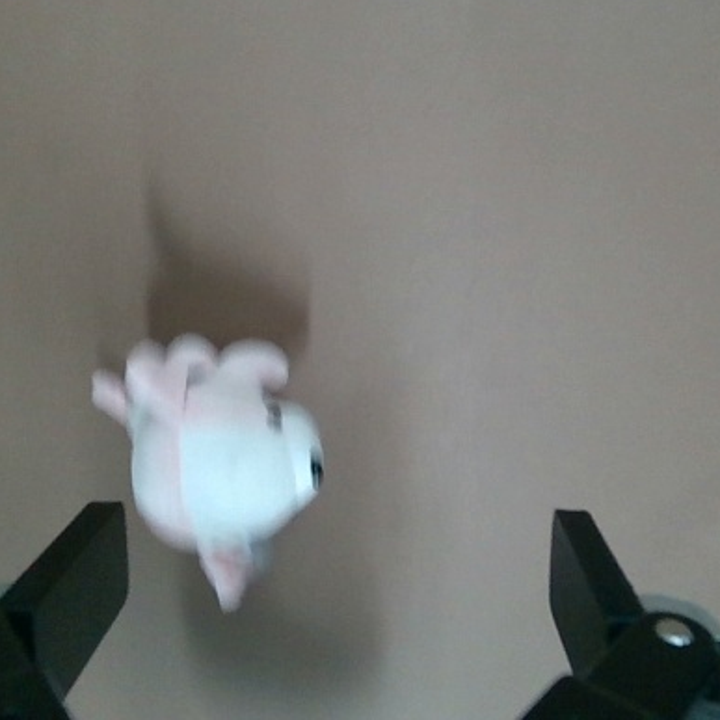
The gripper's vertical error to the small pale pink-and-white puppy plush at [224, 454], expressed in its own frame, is 5.9 centimetres down.
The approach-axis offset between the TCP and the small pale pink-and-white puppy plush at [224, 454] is 24.4 centimetres.
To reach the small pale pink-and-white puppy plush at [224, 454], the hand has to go left.
